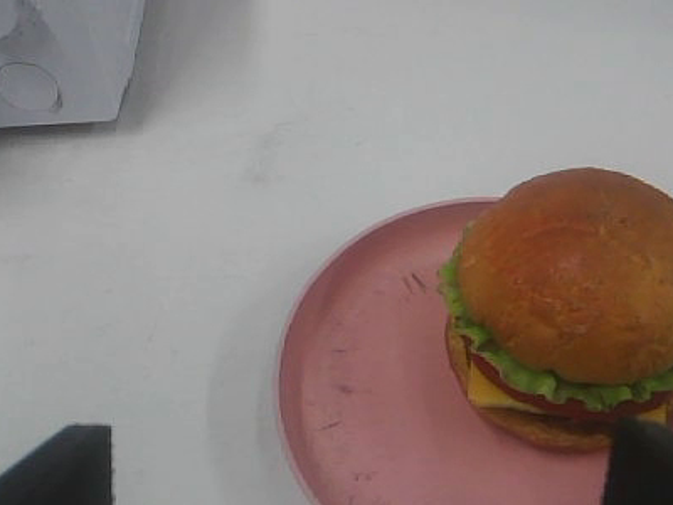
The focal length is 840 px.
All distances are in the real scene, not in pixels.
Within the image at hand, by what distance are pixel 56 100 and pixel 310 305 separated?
216 millimetres

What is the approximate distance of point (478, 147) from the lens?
51.1cm

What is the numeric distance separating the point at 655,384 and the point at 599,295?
0.158ft

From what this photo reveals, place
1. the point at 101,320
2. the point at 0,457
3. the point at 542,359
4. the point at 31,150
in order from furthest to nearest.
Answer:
the point at 31,150 > the point at 101,320 > the point at 0,457 > the point at 542,359

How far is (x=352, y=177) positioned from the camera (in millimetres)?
500

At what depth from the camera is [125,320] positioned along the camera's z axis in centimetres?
43.8

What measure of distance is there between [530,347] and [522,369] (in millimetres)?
15

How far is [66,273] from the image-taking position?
0.462 meters

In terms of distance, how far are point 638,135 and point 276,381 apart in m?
0.281

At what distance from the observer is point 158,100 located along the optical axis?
21.92 inches

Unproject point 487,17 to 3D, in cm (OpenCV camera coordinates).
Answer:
(10.7, -16.7, 60.0)

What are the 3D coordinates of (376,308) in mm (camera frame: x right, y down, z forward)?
(20, 29, 423)

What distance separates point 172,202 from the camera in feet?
1.618

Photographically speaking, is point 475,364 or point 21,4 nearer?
point 475,364

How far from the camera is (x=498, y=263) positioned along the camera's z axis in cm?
33.4

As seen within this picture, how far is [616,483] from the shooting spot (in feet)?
0.376

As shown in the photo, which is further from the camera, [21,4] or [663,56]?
[663,56]

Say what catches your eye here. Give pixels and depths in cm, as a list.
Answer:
- round pink plate (376, 431): 38.0 cm
- burger (586, 305): 31.6 cm
